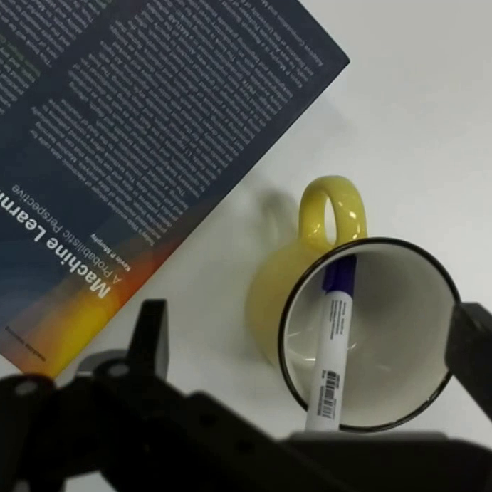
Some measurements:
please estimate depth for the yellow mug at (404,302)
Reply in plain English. It's roughly 29.0 centimeters from the lens.
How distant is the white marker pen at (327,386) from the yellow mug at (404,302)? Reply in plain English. Somewhere around 7.8 centimeters.
